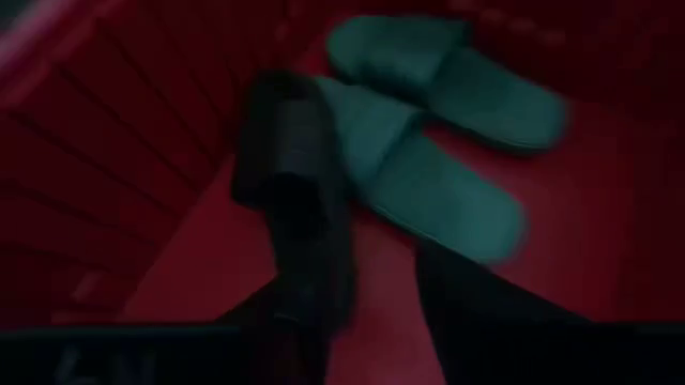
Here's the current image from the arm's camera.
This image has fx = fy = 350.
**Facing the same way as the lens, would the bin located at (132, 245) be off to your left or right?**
left

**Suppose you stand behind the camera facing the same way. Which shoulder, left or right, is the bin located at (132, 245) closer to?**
left

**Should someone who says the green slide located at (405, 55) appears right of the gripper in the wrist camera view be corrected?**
no

